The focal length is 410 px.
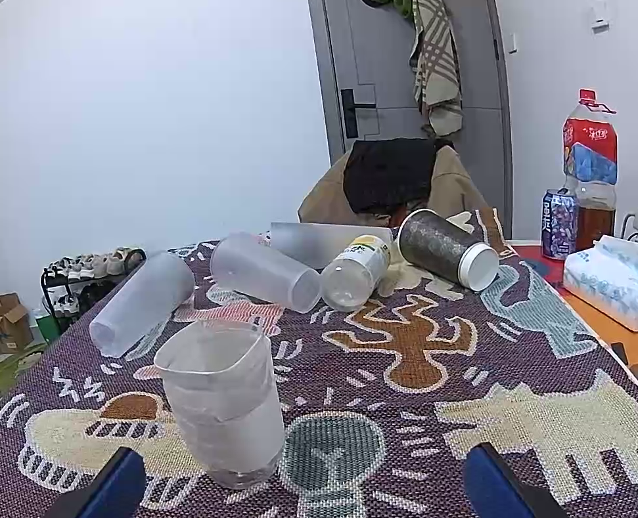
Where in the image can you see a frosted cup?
(142, 305)

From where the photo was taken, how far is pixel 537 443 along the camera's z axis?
0.787ft

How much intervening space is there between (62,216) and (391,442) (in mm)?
2378

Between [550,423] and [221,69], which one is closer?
[550,423]

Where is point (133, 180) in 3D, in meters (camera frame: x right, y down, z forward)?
(-0.964, -0.449, 1.957)

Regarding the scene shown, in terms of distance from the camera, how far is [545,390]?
11.59 inches

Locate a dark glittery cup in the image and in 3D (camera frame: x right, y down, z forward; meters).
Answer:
(448, 254), at (0.167, -0.010, 0.506)

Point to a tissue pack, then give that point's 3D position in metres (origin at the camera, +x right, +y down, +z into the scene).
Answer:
(619, 282), at (0.361, 0.010, 0.388)

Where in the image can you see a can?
(560,223)

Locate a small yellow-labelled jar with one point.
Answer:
[356,272]

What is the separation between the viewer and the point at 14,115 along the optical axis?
1.817 meters

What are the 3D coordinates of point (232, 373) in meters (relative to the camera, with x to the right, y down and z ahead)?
(-0.046, 0.061, 0.206)

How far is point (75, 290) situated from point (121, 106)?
1.034 m

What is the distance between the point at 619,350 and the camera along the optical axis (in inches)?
13.51

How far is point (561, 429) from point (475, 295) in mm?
254

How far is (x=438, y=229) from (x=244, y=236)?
0.270 m

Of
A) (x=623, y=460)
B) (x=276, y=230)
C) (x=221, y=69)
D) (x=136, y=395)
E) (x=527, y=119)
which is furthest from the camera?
(x=221, y=69)

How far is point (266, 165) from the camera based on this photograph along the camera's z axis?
192.3cm

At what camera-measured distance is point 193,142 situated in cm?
189.1

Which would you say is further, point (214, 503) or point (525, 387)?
point (525, 387)

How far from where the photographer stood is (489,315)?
0.436m

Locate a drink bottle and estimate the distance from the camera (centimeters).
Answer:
(589, 164), 55.4 centimeters

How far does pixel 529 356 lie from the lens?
0.347 m
